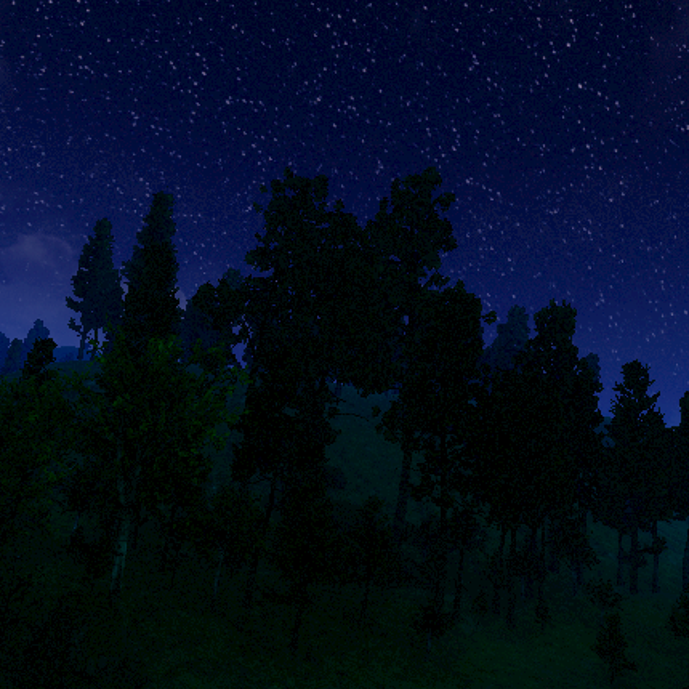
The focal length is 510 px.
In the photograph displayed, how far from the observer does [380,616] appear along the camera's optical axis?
5146 cm

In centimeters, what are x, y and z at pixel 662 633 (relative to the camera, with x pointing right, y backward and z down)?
(3795, -6677, 3535)

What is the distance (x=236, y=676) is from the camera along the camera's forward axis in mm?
35651

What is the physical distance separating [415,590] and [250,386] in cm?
3276

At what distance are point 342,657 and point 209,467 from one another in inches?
766

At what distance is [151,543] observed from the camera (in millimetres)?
63189

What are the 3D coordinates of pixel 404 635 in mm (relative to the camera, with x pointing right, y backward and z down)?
(5203, -48960, 27579)

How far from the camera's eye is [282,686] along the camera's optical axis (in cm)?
3600

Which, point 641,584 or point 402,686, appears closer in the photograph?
point 402,686

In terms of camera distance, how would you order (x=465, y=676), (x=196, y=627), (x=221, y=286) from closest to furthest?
(x=196, y=627), (x=465, y=676), (x=221, y=286)

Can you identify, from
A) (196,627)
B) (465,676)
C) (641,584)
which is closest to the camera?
(196,627)

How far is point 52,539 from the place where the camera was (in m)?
58.7

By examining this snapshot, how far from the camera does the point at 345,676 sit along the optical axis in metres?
39.5

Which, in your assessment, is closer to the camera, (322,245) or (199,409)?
(199,409)

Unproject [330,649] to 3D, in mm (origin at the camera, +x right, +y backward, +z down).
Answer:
(-1538, -42750, 25717)

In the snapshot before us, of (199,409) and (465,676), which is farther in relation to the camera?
(465,676)

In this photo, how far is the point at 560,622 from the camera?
64.5m

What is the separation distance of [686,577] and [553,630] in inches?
1369

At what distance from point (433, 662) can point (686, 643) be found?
3866 cm

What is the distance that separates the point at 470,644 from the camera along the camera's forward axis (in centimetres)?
5169

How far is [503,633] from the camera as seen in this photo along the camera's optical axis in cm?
5839

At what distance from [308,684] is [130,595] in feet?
54.1

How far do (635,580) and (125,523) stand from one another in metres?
72.0
